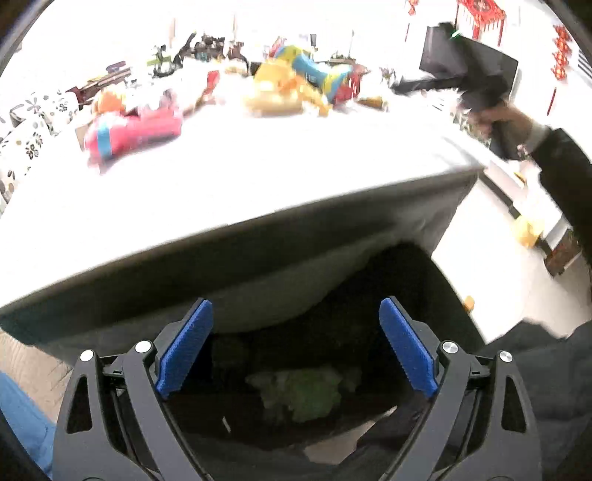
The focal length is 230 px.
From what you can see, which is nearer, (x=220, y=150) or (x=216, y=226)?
(x=216, y=226)

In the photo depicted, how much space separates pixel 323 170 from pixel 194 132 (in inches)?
5.14

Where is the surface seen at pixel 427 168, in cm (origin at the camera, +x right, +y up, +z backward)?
(12.4, 6.9, -18.5)

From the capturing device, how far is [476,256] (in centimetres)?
116.9

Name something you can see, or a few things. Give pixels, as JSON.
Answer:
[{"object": "black trash bin", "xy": [437, 296]}]

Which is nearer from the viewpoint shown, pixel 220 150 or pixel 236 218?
pixel 236 218

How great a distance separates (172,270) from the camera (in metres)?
0.111

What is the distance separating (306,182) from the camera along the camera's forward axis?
0.464 ft

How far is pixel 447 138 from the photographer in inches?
11.07

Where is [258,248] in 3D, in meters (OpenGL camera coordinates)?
(-0.024, -0.004, -0.135)

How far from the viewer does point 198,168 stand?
14.3 cm

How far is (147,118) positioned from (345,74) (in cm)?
24.2

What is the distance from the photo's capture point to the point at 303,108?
24.8cm

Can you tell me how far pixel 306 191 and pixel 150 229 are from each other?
9.3 cm

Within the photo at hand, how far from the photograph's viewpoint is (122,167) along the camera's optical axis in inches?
5.55

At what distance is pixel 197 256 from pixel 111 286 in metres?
0.056

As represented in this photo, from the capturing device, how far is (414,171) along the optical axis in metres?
0.175

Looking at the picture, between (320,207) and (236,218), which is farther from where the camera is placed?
(320,207)
